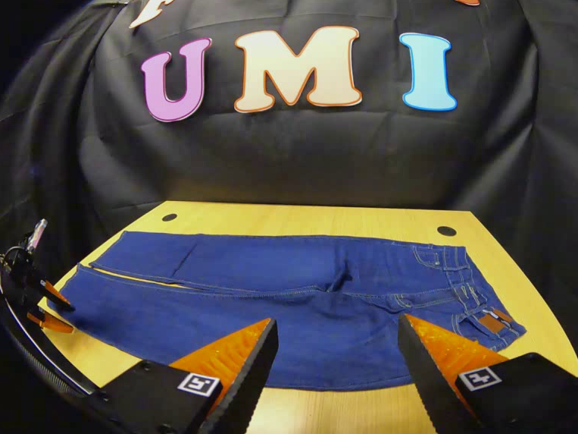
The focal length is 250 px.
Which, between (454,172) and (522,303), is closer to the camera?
(522,303)

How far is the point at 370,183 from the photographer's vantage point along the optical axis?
0.718 metres

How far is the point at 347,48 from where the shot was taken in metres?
0.527

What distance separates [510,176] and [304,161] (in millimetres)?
735

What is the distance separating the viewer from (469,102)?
1.714 feet

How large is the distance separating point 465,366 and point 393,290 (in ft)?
1.108

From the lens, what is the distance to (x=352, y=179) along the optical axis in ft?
2.361

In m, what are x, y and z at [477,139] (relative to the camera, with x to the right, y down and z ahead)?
(0.594, -0.290, 0.578)

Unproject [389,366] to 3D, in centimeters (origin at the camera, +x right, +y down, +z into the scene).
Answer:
(12.0, 22.5, 24.6)

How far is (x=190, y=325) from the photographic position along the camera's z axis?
0.347 meters

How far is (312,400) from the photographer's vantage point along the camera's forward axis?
0.725 feet

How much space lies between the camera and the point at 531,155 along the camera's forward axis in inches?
20.19

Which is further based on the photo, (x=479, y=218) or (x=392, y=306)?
(x=479, y=218)

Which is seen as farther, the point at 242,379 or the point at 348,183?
the point at 348,183

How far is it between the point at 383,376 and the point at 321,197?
61.7 centimetres

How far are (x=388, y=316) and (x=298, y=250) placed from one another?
0.821 ft

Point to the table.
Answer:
[337,422]

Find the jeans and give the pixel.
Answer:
(276,301)

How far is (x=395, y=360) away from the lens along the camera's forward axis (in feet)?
0.827
